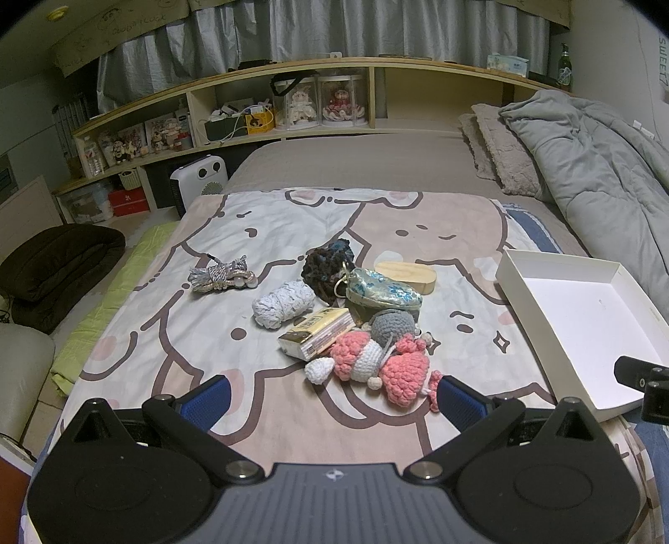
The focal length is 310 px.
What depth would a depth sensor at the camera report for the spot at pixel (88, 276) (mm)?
839
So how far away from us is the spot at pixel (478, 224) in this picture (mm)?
549
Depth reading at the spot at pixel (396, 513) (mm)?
48
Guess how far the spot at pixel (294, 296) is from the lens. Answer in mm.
388
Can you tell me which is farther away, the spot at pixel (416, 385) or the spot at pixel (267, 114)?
spot at pixel (267, 114)
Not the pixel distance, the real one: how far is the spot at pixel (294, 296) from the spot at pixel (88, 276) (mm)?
932
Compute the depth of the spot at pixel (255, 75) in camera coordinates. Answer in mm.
872
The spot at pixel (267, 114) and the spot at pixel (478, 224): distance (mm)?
959
